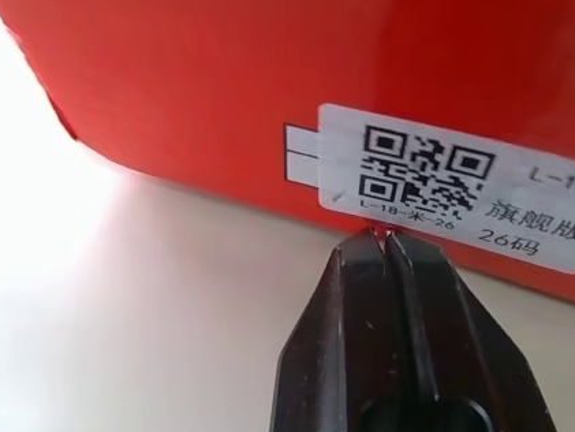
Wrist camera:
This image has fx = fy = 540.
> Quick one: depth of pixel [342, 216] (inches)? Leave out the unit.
4.0
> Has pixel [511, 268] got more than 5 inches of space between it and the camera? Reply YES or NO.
NO
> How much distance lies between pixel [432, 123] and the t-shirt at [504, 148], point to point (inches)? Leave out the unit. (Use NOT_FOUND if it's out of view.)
NOT_FOUND
